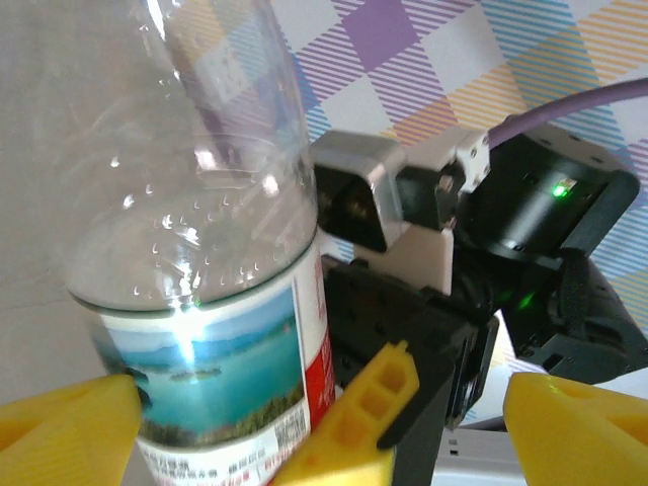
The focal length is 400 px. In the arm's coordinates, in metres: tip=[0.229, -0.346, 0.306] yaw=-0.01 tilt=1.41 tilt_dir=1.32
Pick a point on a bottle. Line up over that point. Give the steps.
Bottle: at (178, 210)
Where the gripper would land: (283, 407)
Offset right in the image ≈ -0.048 m
Offset up in the image ≈ 0.022 m
Image right, in the arm's axes = (cos(yaw), sin(yaw)) = (cos(-0.01), sin(-0.01)) = (1.000, -0.010)
Image up, in the arm's axes = (-sin(yaw), cos(yaw)) = (0.010, 1.000)
Move = offset right × image right + offset up × image up = -0.048 × (1.000, -0.010) + 0.022 × (0.010, 1.000) = (-0.048, 0.022) m
Target = tip + move = (0.229, -0.346) + (-0.048, 0.022) = (0.181, -0.324) m
Distance to move = √((-0.048)² + 0.022²) = 0.053 m
Lined up to begin with (within 0.02 m)? 0.053 ≥ 0.02, so no
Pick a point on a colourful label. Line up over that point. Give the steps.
Colourful label: at (233, 374)
Where the gripper would land: (283, 407)
Offset right in the image ≈ -0.018 m
Offset up in the image ≈ 0.001 m
Image right, in the arm's axes = (cos(yaw), sin(yaw)) = (cos(-0.01), sin(-0.01)) = (1.000, -0.010)
Image up, in the arm's axes = (-sin(yaw), cos(yaw)) = (0.010, 1.000)
Move = offset right × image right + offset up × image up = -0.018 × (1.000, -0.010) + 0.001 × (0.010, 1.000) = (-0.018, 0.001) m
Target = tip + move = (0.229, -0.346) + (-0.018, 0.001) = (0.211, -0.345) m
Distance to move = √((-0.018)² + 0.001²) = 0.018 m
Lined up to begin with (within 0.02 m)? 0.018 < 0.02, so yes
